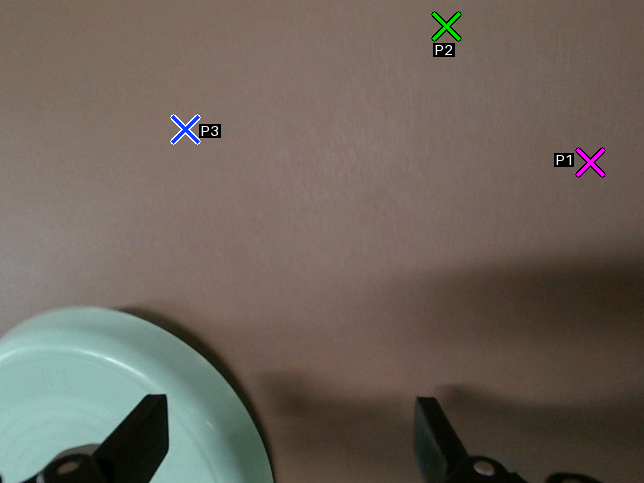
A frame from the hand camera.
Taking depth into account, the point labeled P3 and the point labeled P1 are 16.2 cm apart.
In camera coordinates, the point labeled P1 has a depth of 13.9 cm.
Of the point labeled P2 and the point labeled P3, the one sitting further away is the point labeled P3.
